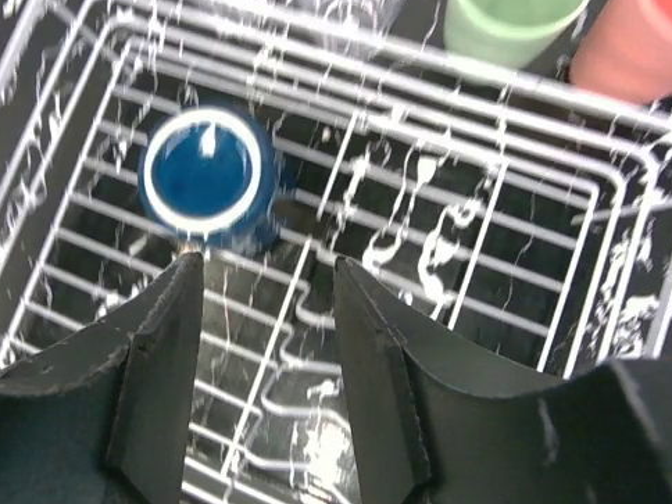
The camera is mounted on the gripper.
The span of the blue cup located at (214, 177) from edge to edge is 3 inches.
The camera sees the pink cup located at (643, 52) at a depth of 12 inches.
